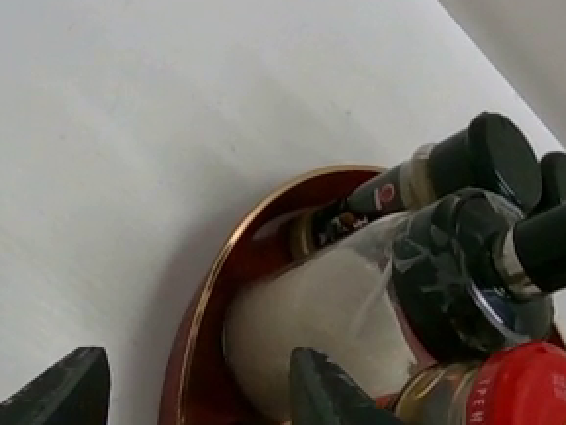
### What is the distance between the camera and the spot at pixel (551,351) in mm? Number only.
196

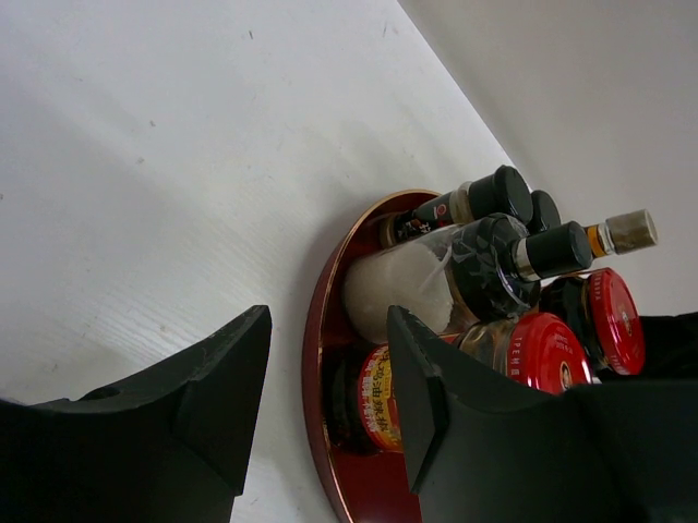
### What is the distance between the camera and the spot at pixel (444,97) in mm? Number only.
475

